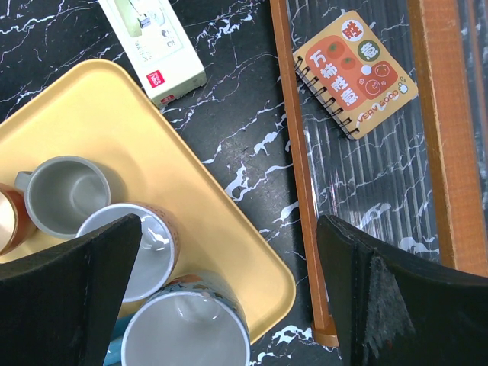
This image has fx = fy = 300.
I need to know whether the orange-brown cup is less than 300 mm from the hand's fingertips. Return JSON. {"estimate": true}
